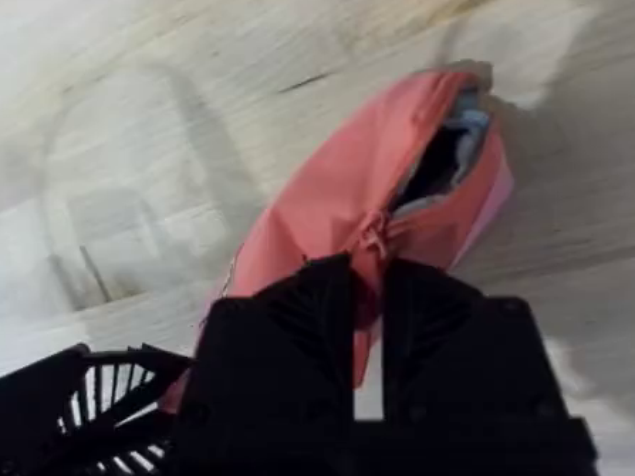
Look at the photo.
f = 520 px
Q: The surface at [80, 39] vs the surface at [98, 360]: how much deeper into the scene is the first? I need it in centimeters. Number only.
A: 9.0
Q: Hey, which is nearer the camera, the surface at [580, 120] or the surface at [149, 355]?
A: surface at [580, 120]
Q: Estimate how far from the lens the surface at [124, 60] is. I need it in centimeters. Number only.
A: 33.5
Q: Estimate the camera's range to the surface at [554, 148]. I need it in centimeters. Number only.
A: 24.2
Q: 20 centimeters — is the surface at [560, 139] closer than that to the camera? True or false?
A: false
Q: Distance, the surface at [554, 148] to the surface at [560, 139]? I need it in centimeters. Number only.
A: 0.5
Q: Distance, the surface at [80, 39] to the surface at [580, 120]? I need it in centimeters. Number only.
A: 30.5
